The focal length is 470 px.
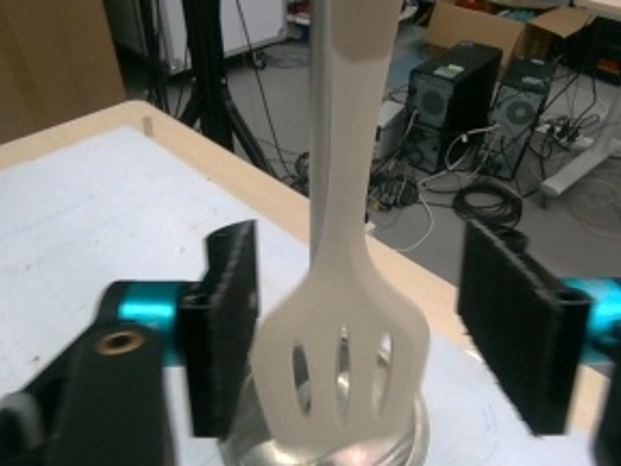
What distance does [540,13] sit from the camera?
7.756 ft

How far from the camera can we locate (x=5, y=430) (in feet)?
0.196

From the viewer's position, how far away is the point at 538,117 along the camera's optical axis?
5.059 feet

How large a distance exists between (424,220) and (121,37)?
1.637 metres

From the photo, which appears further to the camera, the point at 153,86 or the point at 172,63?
the point at 172,63

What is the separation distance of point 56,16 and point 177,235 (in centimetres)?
158.2

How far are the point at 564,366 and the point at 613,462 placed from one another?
0.58 inches

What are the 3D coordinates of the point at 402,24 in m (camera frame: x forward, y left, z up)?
(2.958, -0.583, 1.315)

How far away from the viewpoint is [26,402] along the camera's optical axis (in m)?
0.063

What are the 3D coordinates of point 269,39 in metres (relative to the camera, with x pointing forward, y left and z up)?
(2.489, 0.217, 1.026)

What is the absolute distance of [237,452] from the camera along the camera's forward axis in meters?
0.307

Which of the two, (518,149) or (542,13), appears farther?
(542,13)

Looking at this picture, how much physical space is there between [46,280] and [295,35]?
271.6cm

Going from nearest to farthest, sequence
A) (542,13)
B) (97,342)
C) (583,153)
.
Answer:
(97,342), (583,153), (542,13)

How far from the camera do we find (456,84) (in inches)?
60.04

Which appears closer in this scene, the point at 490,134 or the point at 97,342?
the point at 97,342

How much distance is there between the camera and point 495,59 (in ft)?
5.481

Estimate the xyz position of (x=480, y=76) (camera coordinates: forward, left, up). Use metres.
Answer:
(1.616, -0.586, 0.542)

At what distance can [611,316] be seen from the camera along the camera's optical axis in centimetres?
7.5

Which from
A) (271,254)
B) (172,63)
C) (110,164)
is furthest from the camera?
(172,63)

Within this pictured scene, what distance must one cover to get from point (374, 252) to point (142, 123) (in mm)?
417

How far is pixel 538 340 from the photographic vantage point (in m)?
0.077

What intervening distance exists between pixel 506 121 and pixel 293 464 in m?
1.547
